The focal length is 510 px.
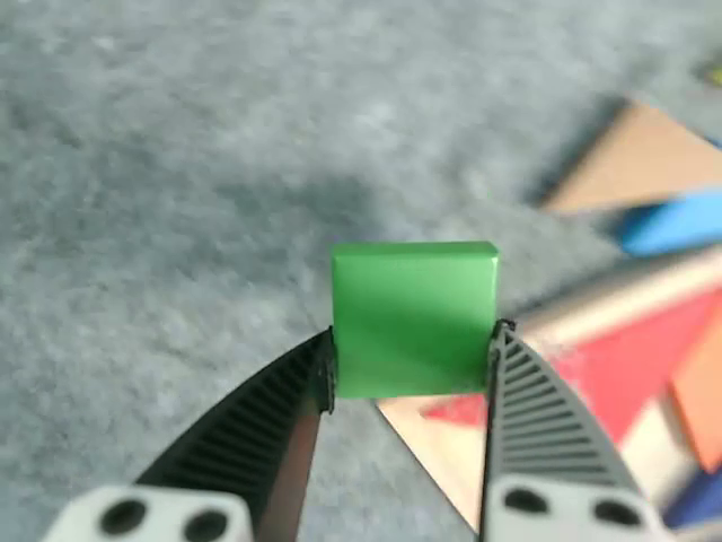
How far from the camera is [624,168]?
126 mm

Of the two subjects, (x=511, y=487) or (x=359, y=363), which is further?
(x=359, y=363)

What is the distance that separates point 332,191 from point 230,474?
0.083 metres

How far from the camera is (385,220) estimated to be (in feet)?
0.481

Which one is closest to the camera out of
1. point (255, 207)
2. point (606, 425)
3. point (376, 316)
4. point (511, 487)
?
point (511, 487)

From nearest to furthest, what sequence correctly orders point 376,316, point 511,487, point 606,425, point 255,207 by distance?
point 511,487
point 376,316
point 255,207
point 606,425

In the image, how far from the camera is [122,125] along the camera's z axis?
13.8cm

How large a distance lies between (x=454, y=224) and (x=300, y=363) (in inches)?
2.41

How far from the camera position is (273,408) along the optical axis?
3.96 inches

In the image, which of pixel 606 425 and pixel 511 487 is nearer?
pixel 511 487

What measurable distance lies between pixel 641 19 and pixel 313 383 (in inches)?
4.45

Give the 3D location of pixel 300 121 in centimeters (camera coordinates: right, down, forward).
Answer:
(-1.6, -4.0, 13.5)

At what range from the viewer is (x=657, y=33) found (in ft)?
0.396

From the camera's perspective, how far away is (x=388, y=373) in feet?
0.406

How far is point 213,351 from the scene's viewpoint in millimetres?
172

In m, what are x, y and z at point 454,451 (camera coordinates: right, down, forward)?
(0.033, 0.062, 0.179)

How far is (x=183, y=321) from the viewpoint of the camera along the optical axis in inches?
6.57

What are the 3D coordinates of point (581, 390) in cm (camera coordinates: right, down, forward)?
(6.9, 3.7, 16.1)

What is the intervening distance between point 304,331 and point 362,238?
1.52 inches

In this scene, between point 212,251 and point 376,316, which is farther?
point 212,251

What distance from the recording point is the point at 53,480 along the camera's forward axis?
0.681ft

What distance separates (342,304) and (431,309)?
2.1 centimetres

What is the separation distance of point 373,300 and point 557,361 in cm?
7.2
